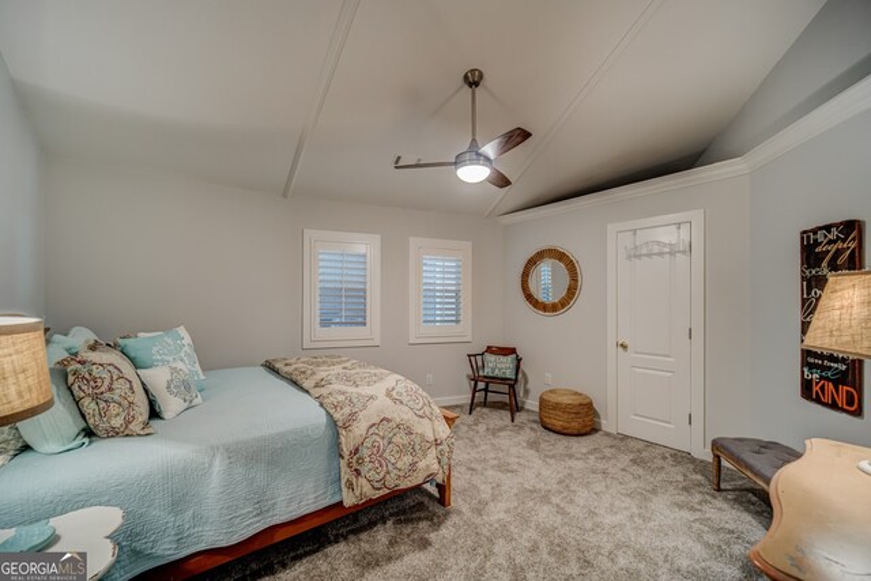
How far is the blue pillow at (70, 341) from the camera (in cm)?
206.8
